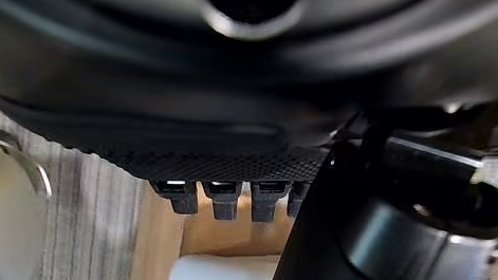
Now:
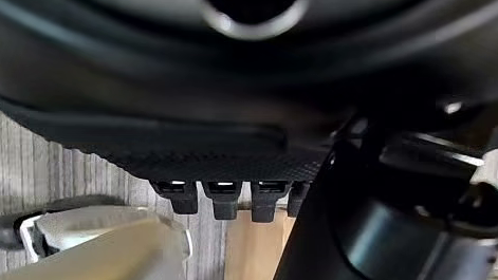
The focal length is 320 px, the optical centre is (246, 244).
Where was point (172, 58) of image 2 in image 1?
on the gripper
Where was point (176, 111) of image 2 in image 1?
on the gripper
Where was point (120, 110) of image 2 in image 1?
on the gripper
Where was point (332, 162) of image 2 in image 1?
on the gripper
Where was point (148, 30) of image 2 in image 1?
on the gripper
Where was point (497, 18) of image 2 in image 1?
on the gripper
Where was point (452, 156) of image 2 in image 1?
on the gripper
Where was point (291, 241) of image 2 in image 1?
on the gripper
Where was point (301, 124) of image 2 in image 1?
on the gripper
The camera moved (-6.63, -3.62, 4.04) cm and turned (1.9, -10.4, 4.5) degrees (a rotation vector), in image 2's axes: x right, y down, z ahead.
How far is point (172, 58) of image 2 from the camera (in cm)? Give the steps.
In image 1: it moves with the camera, so can't triangulate
Depth by eye ≈ 4.4 cm
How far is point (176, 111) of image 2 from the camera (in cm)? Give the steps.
In image 1: it moves with the camera, so can't triangulate
Depth by eye ≈ 5.1 cm
